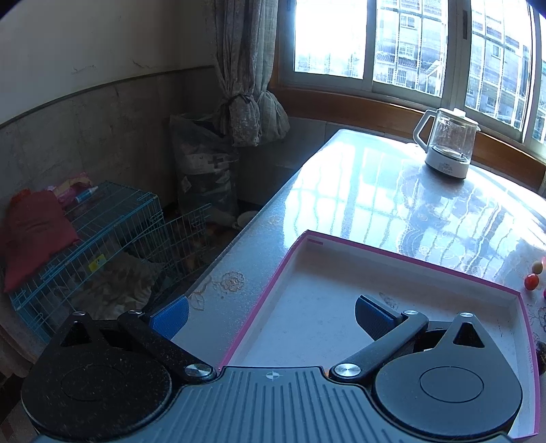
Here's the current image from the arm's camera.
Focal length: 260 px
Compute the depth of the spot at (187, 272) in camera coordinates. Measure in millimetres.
about 1302 mm
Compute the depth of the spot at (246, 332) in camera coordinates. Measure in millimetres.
about 188 mm
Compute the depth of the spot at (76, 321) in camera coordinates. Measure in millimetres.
about 72 mm
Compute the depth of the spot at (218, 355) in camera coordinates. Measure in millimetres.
about 193 mm
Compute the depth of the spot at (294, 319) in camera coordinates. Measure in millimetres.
about 221 mm
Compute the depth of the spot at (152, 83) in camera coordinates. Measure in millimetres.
about 1150 mm
